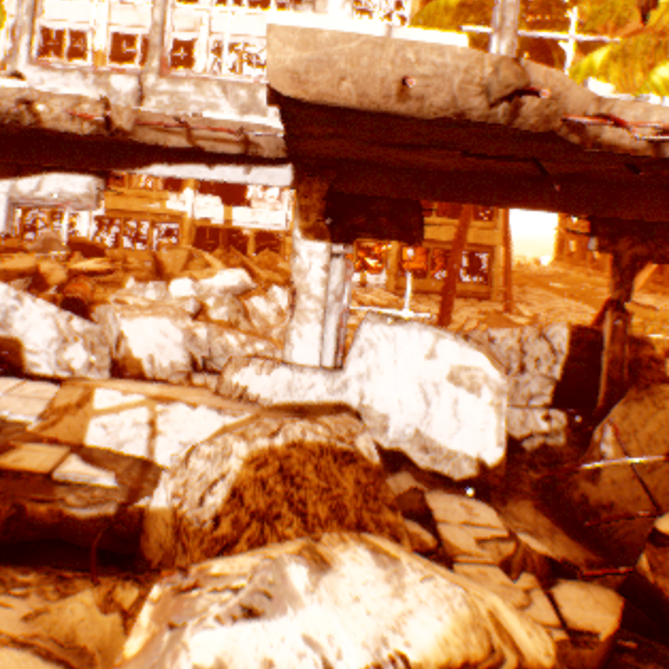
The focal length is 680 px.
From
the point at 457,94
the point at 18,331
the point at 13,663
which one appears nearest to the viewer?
the point at 457,94

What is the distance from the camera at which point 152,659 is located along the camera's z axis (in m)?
1.99

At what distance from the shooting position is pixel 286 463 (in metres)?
4.88

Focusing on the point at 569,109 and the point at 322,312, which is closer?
the point at 569,109

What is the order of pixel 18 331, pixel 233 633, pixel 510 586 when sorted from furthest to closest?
pixel 18 331 → pixel 510 586 → pixel 233 633

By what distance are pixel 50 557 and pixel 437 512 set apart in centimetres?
290

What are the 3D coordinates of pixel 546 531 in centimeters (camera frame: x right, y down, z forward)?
(178, 160, 647)

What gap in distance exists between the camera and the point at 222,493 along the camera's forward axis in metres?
4.69

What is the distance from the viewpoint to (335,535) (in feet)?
8.72

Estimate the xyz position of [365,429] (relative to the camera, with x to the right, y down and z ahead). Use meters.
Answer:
(0.20, 0.65, 5.33)

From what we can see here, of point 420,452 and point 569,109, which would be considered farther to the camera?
point 420,452

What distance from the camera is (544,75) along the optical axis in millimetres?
3102

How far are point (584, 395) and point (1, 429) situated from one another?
241 inches

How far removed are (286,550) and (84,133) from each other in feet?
14.0

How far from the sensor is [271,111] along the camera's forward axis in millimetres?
6731

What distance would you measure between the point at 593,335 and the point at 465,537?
149 inches

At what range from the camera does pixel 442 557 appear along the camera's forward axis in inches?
198

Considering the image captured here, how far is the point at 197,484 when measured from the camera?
15.7ft

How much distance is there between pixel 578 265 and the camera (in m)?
58.7

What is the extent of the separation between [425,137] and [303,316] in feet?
11.1

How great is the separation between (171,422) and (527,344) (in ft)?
14.1

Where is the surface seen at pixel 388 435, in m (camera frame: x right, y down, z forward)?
(0.46, 0.85, 6.56)

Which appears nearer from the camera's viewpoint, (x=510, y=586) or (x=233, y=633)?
(x=233, y=633)
